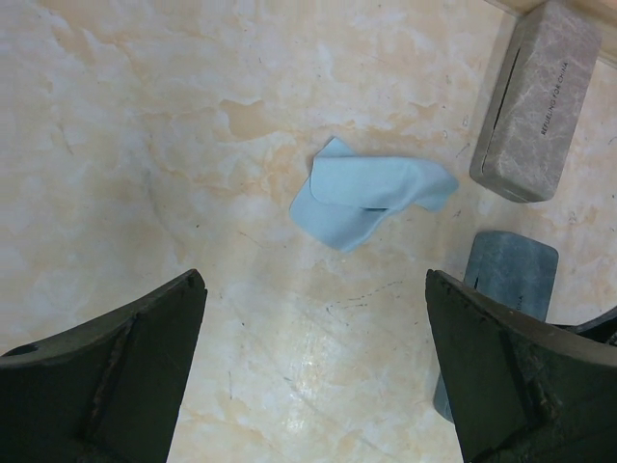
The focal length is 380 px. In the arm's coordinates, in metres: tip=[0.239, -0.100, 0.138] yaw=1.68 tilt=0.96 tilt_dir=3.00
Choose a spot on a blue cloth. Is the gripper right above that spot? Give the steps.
Blue cloth: pixel (371, 198)
Spot straight below the gripper: (259, 267)
Gap right in the picture ≈ 0.082 m
Gap up in the picture ≈ 0.050 m
Picture right, in the arm's axes = (cos(yaw), sin(yaw)) = (cos(1.68), sin(1.68)) = (-0.109, 0.994)
Picture up, in the arm's axes = (-sin(yaw), cos(yaw)) = (-0.994, -0.109)
Move = gap right · picture right + gap up · picture up = 0.082 · (-0.109, 0.994) + 0.050 · (-0.994, -0.109) = (-0.059, 0.076) m
Goal = tip + move = (0.239, -0.100) + (-0.059, 0.076) = (0.180, -0.024) m
Length of the move = √((-0.059)² + 0.076²) = 0.096 m
Lined up (within 0.02 m)? 0.096 ≥ 0.02, so no
